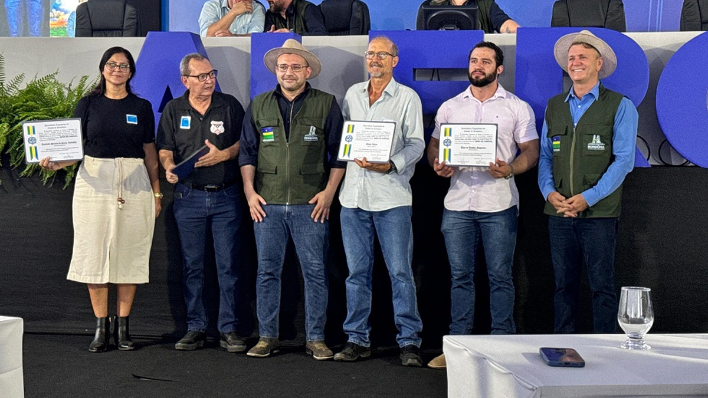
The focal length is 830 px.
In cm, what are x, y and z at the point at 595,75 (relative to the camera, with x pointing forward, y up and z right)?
(409, 61, 120)

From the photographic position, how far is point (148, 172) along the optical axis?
4.50 meters

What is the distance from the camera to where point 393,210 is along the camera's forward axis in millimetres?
4176

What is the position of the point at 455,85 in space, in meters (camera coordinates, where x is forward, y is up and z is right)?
(4.71, 0.65, 0.58)

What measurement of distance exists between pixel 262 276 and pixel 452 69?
166 centimetres

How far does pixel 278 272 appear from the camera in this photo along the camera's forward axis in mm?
4355

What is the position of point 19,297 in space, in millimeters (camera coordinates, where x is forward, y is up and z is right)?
(4832, -577, -1961)

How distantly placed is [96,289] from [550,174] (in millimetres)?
2461

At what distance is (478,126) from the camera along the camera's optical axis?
4012 millimetres

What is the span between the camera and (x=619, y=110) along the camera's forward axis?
402 cm

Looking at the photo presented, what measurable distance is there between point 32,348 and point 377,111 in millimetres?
2265

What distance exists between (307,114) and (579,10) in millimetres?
2278

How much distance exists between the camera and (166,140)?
4441 mm

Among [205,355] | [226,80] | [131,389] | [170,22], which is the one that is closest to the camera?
[131,389]

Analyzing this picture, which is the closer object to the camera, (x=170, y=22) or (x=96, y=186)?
(x=96, y=186)

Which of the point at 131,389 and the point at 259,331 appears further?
the point at 259,331

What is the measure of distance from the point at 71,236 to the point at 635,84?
332 cm

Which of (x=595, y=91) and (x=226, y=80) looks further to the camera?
(x=226, y=80)

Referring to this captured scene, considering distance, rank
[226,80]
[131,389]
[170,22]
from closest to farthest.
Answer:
[131,389]
[226,80]
[170,22]

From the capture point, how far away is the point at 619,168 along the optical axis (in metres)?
3.96

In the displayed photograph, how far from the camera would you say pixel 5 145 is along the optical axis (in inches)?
186

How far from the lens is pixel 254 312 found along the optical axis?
471 centimetres

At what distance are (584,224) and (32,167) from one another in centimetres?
308
